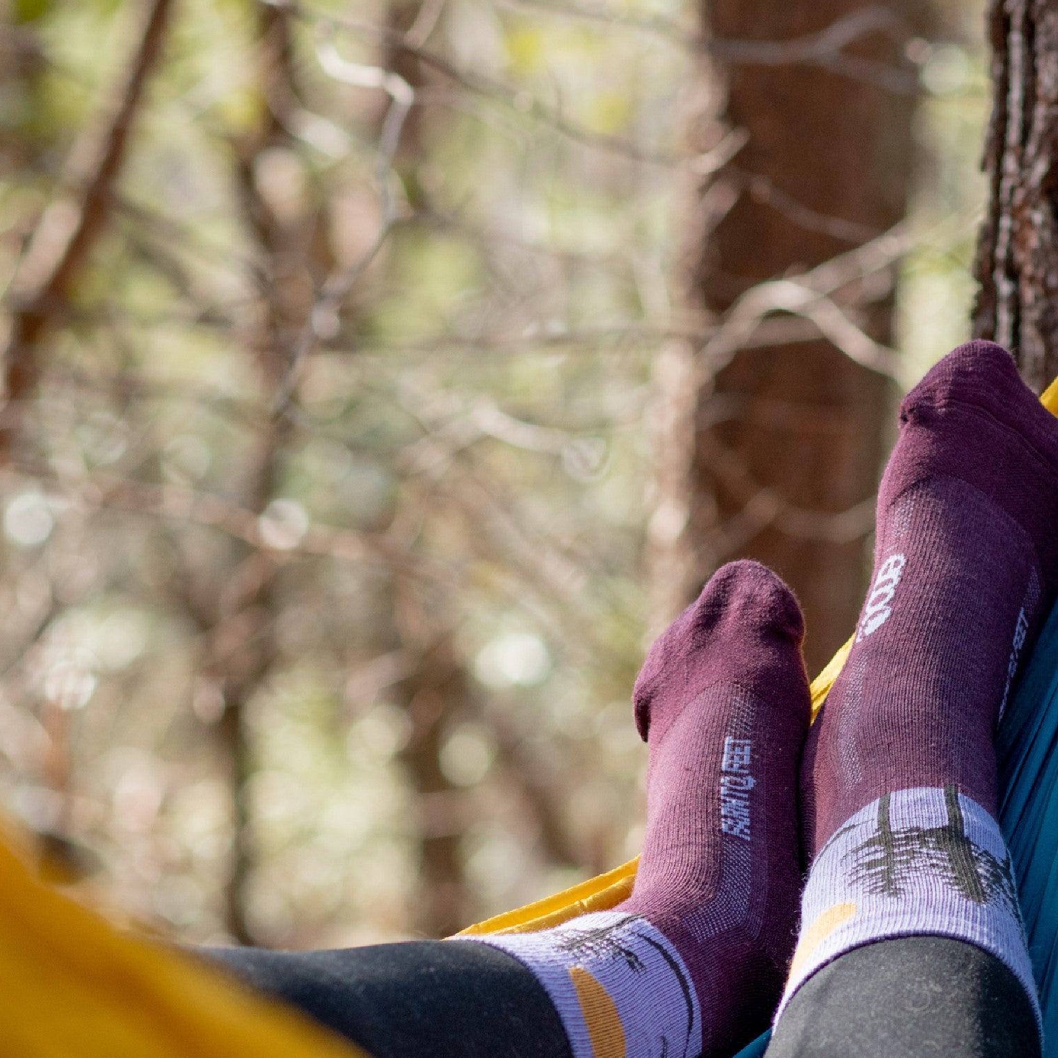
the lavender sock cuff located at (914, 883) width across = 3.6 inches
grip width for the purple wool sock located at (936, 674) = 3.1 inches
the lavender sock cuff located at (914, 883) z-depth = 34.5 inches
